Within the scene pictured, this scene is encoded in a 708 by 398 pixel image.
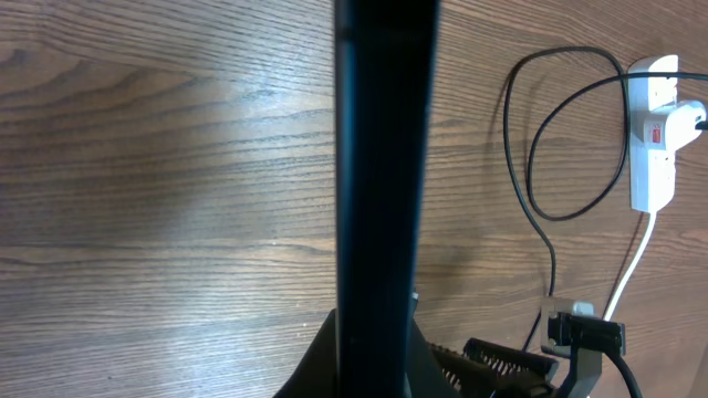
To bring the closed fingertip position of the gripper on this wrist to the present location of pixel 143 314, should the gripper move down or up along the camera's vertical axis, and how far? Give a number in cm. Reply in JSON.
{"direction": "down", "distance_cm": 5.4}

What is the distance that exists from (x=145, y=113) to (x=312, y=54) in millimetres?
127

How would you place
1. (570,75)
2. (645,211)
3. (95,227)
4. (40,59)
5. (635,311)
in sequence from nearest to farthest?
(40,59), (95,227), (570,75), (645,211), (635,311)

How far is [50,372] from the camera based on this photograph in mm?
255

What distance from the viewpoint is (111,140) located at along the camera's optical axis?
23.7cm

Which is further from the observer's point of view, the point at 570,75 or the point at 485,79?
the point at 570,75

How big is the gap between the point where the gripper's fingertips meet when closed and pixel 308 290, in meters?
0.24

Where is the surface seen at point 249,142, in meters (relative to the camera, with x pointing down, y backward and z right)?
(-0.044, -0.275, -0.081)

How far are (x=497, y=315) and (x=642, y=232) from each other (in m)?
0.29

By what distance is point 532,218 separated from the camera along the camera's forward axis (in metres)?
0.42

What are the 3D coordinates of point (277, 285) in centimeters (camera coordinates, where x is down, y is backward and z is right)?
(7.5, -31.3, -6.8)

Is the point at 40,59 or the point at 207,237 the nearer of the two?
the point at 40,59

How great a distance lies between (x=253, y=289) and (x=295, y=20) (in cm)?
21.7

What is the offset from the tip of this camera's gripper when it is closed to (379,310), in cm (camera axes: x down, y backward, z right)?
(-1.7, 4.2, 0.5)

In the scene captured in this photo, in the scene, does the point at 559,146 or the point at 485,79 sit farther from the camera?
the point at 559,146

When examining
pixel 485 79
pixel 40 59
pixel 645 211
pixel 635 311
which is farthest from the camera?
pixel 635 311

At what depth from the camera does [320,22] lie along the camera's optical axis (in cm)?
27.5

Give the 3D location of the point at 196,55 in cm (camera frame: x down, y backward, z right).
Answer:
(-9.9, -24.7, -10.9)

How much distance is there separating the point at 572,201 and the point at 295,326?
37.1 centimetres

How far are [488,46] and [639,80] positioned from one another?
227mm

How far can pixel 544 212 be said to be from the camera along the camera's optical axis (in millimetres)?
437

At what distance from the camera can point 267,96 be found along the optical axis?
27.2cm

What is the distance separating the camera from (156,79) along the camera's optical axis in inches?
9.45

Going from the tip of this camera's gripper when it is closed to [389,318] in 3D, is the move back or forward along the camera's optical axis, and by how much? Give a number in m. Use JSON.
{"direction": "back", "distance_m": 0.042}

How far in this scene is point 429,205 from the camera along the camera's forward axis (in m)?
0.36

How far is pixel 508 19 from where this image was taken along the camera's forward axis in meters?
0.35

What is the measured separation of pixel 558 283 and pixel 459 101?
0.998 ft
